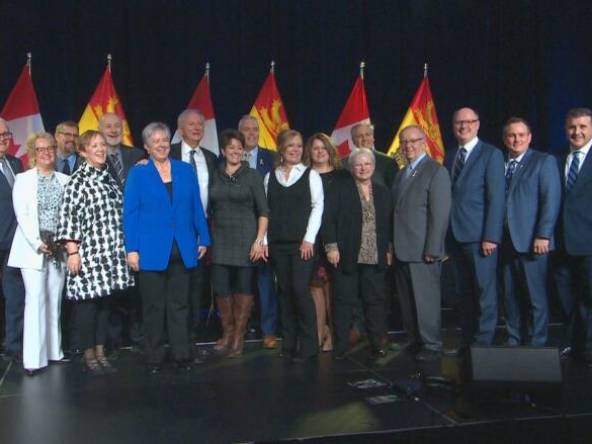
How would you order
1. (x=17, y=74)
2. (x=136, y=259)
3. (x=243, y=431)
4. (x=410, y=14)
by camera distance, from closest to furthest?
(x=243, y=431), (x=136, y=259), (x=17, y=74), (x=410, y=14)

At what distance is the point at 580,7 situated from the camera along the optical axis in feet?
21.8

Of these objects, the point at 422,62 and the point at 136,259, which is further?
the point at 422,62

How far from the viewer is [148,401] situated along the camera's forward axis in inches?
128

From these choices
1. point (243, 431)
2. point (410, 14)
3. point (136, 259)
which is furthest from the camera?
point (410, 14)

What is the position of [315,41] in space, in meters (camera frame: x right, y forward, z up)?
(0.19, 6.53, 1.77)

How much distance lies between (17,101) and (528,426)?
14.5 ft

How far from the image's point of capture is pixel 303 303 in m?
3.99

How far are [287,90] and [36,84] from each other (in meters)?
2.31

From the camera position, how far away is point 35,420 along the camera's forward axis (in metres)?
2.97

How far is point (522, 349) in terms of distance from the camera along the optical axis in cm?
315

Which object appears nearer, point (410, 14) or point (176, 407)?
point (176, 407)

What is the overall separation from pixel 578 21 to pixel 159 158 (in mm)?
4877

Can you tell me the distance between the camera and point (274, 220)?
4033 mm

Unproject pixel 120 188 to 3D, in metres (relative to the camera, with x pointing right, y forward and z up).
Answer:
(-1.04, 3.89, 0.20)

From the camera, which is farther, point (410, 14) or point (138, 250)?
point (410, 14)

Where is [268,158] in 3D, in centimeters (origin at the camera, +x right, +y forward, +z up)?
(-20, 488, 47)

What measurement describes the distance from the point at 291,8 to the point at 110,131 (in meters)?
2.88

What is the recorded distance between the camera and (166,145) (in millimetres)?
3683

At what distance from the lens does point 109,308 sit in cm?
413

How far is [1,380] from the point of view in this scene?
3679 mm

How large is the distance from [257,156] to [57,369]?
6.61 ft

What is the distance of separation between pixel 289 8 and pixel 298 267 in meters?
3.40
